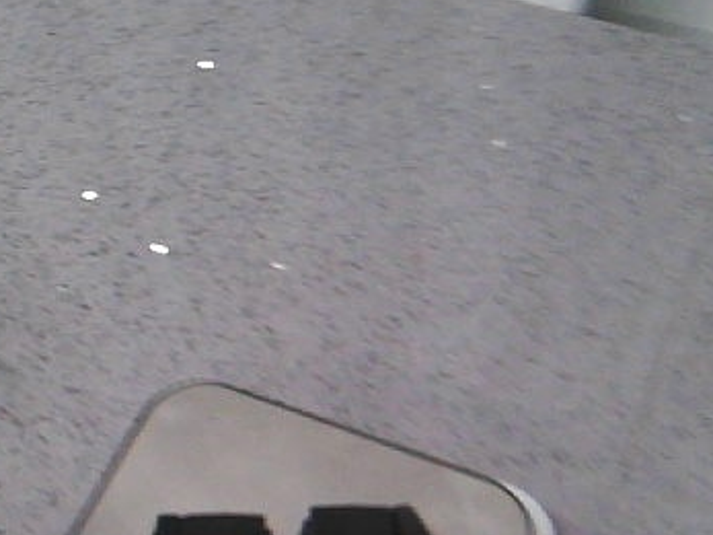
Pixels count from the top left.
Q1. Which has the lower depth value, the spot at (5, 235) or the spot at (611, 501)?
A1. The spot at (611, 501)

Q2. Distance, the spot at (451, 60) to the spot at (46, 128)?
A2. Around 195 mm

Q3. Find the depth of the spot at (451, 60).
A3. Around 500 mm

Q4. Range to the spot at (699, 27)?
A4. Around 528 mm

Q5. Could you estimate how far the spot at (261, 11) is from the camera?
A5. Around 518 mm

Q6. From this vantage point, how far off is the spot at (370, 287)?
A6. Around 415 mm

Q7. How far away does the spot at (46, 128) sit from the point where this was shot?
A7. Around 460 mm

